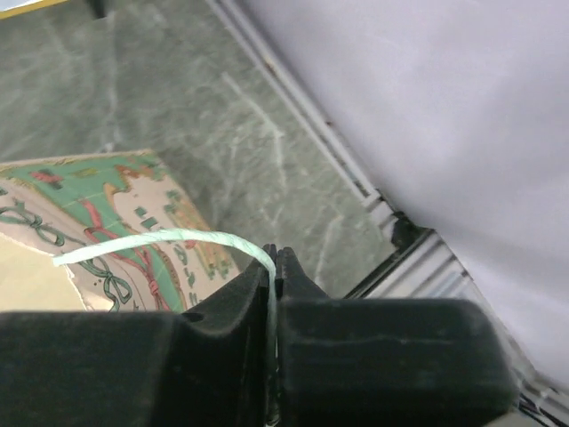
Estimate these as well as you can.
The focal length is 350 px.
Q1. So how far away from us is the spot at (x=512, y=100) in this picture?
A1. It's roughly 23.9 cm from the lens.

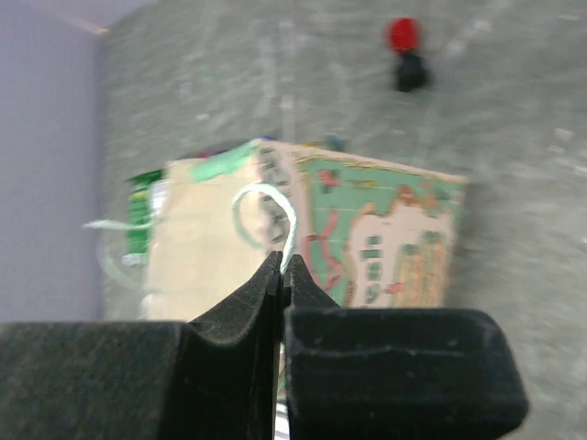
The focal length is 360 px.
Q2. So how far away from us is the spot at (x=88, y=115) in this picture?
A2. It's roughly 80.5 cm from the lens.

